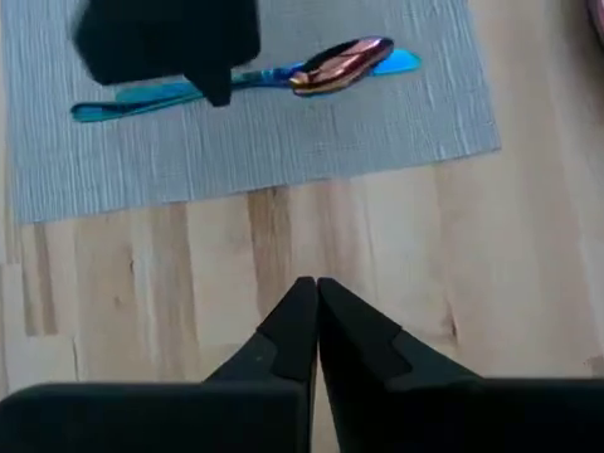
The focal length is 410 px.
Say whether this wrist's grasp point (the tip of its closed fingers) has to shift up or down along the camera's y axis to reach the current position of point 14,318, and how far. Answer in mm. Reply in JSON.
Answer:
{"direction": "down", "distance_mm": 50}

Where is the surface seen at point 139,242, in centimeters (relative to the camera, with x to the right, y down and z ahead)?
(-12.0, 1.1, 29.3)

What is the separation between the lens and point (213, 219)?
0.960ft

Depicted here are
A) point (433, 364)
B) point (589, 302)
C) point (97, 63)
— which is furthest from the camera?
point (589, 302)

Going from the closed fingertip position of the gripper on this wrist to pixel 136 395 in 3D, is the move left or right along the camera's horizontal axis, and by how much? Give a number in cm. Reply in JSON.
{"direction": "left", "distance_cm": 1.9}

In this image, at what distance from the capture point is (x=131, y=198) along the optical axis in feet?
0.973

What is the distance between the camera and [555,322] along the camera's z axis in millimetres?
277

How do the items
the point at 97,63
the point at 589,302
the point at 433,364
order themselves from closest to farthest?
the point at 433,364 < the point at 97,63 < the point at 589,302

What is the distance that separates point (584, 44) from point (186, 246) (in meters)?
0.318

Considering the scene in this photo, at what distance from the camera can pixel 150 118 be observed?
0.996 ft

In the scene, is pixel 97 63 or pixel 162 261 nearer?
pixel 97 63

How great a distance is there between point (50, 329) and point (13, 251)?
0.221 ft

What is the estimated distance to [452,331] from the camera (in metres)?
0.278

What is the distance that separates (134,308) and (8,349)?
0.333 feet

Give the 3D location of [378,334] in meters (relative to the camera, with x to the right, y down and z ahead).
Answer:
(0.014, 0.019, 0.074)

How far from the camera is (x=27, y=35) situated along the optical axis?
1.041 feet

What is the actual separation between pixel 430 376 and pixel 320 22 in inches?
11.90

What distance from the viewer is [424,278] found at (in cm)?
28.3

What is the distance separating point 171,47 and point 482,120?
0.227 m

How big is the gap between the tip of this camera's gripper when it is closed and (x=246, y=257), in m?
0.184

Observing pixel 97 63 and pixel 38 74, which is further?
pixel 38 74

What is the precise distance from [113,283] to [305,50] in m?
0.222

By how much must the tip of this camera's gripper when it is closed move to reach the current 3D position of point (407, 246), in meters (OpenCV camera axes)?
(0.067, -0.006, 0.176)

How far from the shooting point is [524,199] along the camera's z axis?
0.287m

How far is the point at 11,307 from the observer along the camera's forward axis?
11.50 inches

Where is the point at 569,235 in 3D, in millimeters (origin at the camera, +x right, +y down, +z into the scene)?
(180, 6, 283)

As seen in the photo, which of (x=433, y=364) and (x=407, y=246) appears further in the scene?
(x=407, y=246)
